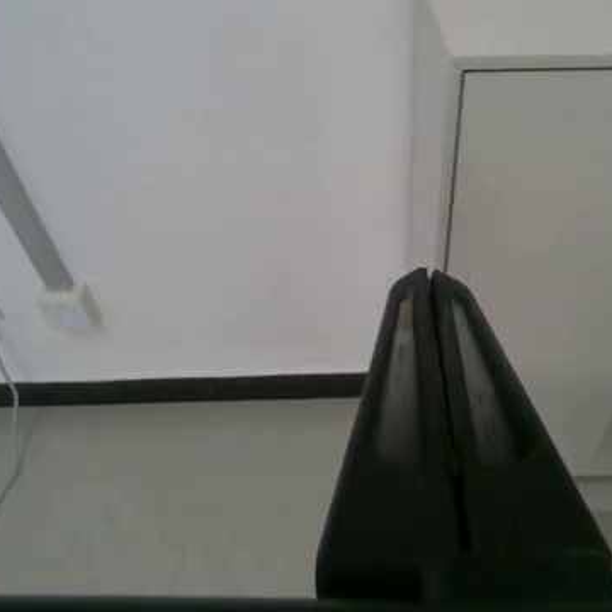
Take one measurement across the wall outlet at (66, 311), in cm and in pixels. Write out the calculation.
Real size ~ 8.9 cm
Opposite edges: (45, 316), (96, 306)
Size in pixels = sqrt((96 - 45)**2 + (316 - 306)**2) = 52 px
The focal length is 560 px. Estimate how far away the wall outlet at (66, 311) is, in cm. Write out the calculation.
Depth = focal length * real size / size in pixels = 560 * 8.9 / 52 = 95.8 cm
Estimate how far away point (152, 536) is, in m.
0.988
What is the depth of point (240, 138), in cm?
77.8
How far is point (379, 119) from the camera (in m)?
0.763
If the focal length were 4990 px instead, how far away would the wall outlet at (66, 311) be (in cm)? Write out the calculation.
Depth = focal length * real size / size in pixels = 4990 * 8.9 / 52 = 854.1 cm
